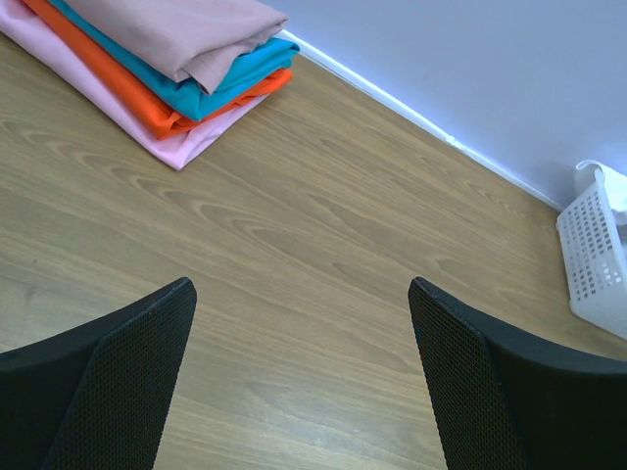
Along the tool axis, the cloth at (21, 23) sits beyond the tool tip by 0.30m.
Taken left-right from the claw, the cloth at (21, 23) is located 0.27m to the left.
